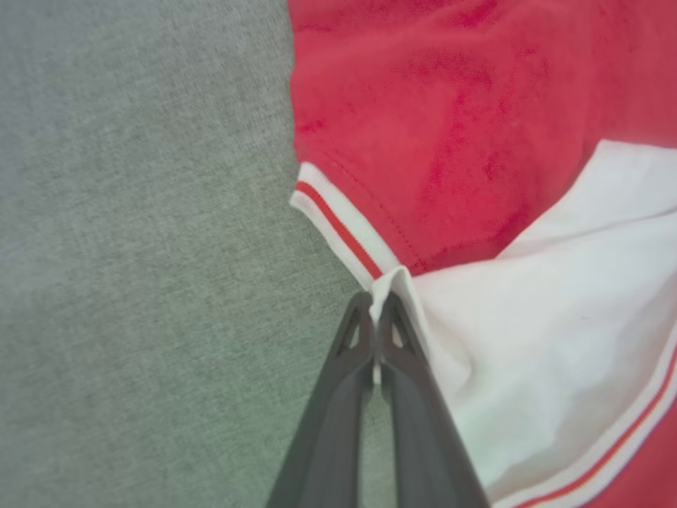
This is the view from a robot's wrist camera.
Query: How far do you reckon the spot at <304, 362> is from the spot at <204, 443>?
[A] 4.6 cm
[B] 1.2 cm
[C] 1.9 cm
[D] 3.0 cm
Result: A
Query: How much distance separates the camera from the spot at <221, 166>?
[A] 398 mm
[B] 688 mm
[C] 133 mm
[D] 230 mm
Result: C
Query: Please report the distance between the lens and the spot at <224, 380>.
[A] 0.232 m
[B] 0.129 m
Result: B
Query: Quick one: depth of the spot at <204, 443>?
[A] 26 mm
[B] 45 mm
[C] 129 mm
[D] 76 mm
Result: C
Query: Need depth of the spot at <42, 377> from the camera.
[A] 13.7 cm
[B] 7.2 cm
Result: A
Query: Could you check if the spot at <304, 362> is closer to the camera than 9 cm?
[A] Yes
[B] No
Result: B
